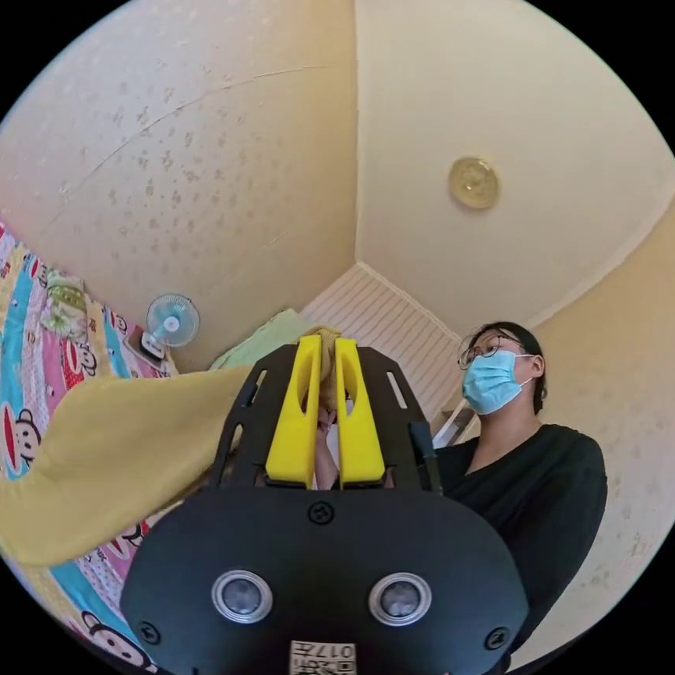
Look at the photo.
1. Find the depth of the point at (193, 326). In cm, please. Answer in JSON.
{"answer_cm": 133.7}
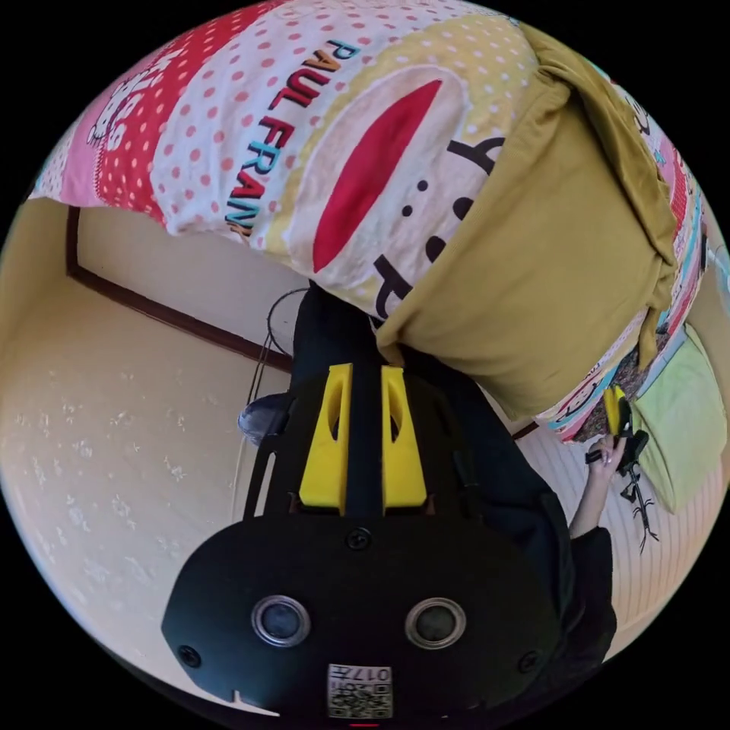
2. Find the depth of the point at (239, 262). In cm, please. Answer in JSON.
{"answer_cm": 84.8}
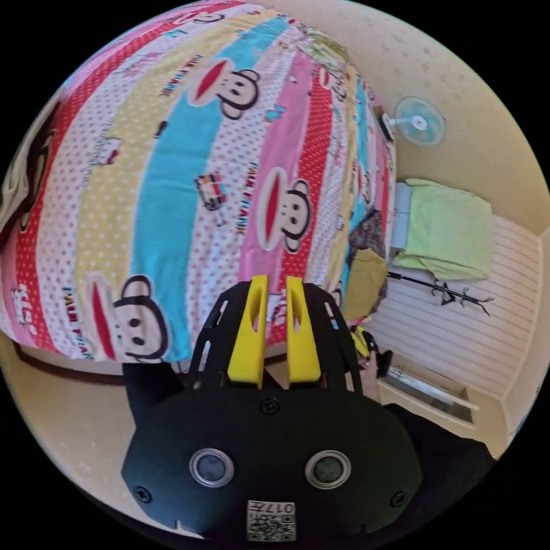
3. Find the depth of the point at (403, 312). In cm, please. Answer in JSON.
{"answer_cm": 195.3}
